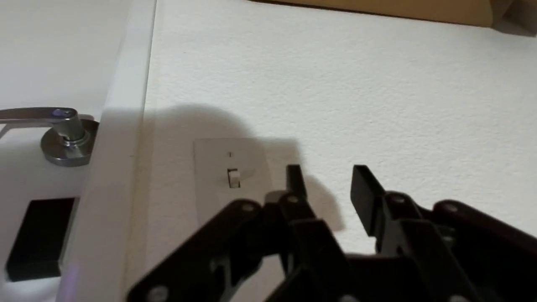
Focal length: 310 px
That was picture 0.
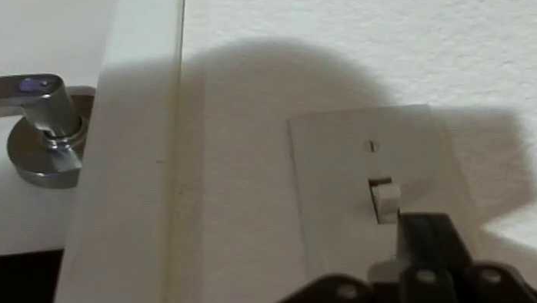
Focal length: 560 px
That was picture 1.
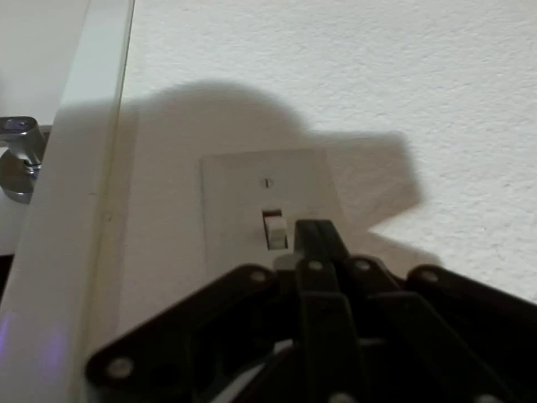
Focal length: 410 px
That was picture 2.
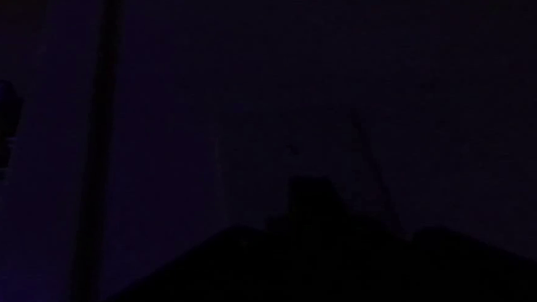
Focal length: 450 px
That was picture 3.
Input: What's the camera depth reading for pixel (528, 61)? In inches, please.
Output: approximately 9.8 inches
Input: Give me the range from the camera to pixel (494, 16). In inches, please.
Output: approximately 10.8 inches
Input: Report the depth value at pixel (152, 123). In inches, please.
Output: approximately 8.3 inches
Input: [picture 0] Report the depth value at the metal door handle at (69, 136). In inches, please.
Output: approximately 17.6 inches
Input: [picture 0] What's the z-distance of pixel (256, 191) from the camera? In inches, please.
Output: approximately 11.5 inches
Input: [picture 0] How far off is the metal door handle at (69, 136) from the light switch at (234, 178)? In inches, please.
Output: approximately 12.0 inches
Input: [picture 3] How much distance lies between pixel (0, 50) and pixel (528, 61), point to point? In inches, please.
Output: approximately 18.6 inches
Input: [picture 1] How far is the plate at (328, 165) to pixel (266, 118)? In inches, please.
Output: approximately 1.7 inches
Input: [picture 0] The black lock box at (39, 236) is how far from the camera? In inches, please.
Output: approximately 13.6 inches
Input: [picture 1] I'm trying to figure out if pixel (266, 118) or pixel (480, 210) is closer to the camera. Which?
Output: pixel (480, 210)
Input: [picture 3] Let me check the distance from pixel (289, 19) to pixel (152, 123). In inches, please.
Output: approximately 4.3 inches
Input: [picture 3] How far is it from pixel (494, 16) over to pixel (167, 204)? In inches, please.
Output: approximately 8.5 inches
